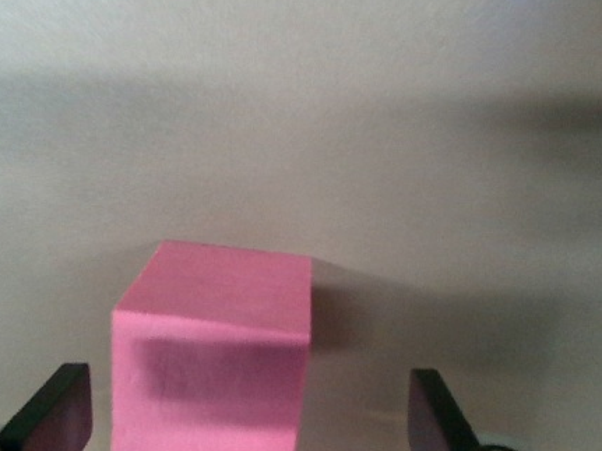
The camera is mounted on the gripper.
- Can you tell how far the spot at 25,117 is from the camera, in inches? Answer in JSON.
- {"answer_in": 7.8}
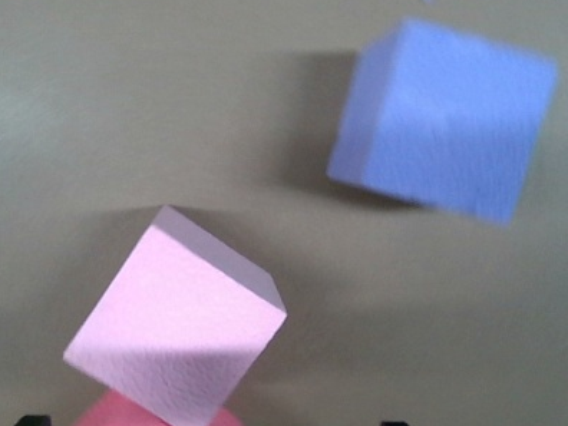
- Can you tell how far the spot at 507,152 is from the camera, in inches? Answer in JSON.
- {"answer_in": 8.0}
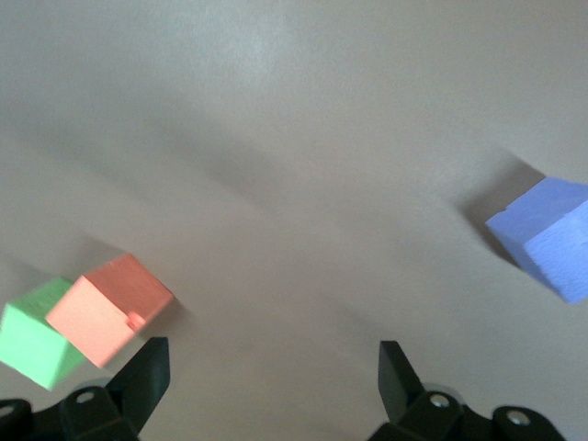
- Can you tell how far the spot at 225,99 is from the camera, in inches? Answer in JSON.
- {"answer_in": 11.5}
